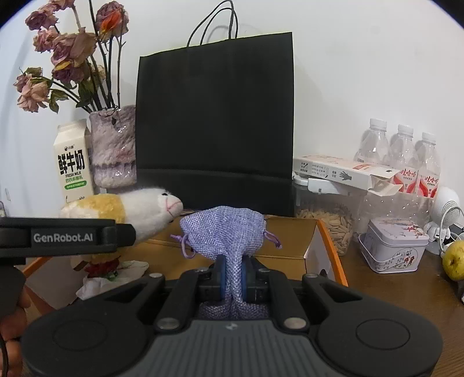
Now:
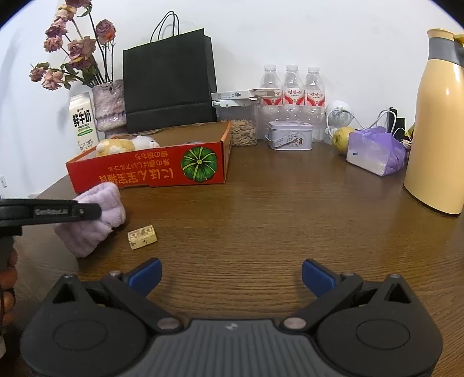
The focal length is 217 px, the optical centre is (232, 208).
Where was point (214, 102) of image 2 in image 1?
[296, 179]
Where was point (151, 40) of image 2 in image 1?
[189, 43]
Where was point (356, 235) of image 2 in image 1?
out of view
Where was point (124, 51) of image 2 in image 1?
[141, 58]
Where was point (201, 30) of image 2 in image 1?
[287, 35]
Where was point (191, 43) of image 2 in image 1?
[263, 57]
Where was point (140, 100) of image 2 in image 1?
[161, 149]
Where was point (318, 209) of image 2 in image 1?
out of view
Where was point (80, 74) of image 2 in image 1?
[76, 90]
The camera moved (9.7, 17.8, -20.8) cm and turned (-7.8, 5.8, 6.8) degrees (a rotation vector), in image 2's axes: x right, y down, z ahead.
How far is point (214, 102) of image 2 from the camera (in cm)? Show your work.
Same point in image 1: (296, 179)
Lens distortion: too large to triangulate
Depth by eye ~ 48.8 cm
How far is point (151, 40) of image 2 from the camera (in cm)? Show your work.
Same point in image 1: (189, 43)
Lens distortion: too large to triangulate
Depth by eye ~ 48.5 cm
